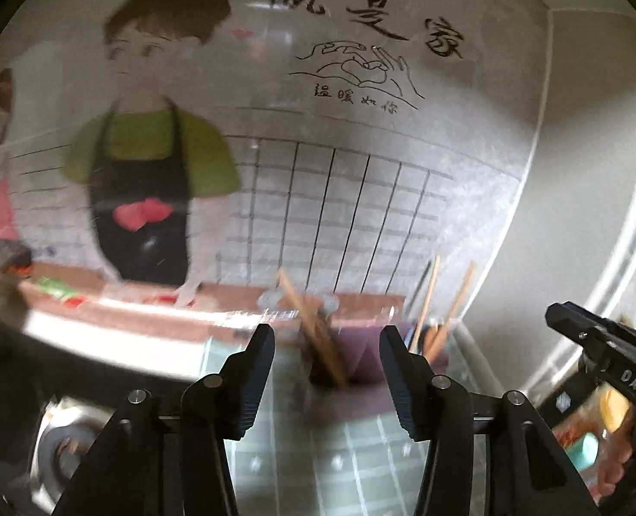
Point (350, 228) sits 12.9 inches from the camera.
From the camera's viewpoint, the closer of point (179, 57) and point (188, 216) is point (179, 57).
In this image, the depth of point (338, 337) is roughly 12.6 inches.
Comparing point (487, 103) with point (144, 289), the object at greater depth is point (144, 289).
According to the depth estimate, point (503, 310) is 13.8 inches from the camera.
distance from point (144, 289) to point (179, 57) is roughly 12.4 inches
